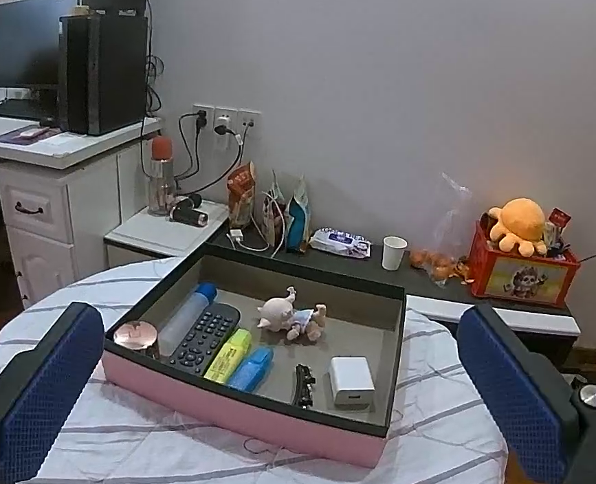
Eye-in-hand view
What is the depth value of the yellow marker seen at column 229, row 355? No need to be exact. roughly 43 centimetres
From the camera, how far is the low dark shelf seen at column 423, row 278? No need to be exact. roughly 126 centimetres
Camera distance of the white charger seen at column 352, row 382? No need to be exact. roughly 41 centimetres
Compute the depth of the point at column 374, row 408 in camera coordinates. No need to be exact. roughly 40 centimetres
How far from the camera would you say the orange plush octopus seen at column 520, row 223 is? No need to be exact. roughly 110 centimetres
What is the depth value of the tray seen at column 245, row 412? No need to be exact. roughly 35 centimetres
